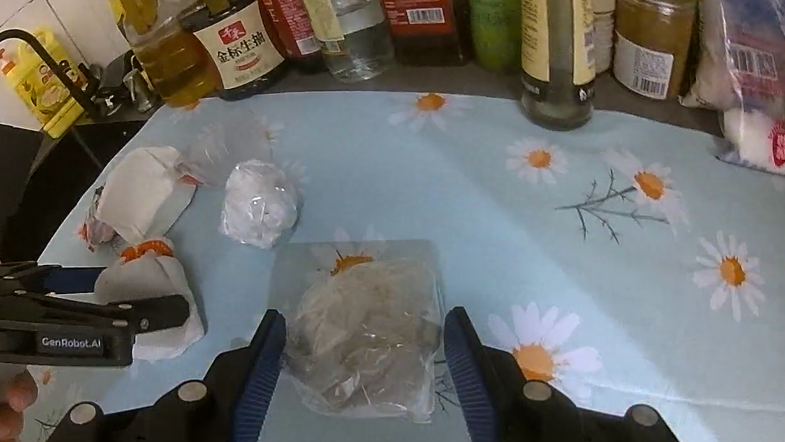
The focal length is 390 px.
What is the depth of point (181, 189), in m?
0.28
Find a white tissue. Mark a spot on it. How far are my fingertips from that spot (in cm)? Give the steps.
Where the fingertips would meet: pixel (364, 331), depth ≈ 12.9 cm
White tissue: pixel (263, 200), depth ≈ 21.3 cm
Ahead = object depth - fingertip depth = 21.3 - 12.9 = 8.4 cm
Right of the fingertips ≈ -5.7 cm
Down from the fingertips ≈ -5.0 cm
Straight-line distance = √(ahead² + right² + down²) = √(8.4² + (-5.7)² + (-5.0)²) = 11.3 cm
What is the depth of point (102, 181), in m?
0.39
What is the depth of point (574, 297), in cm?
16.2
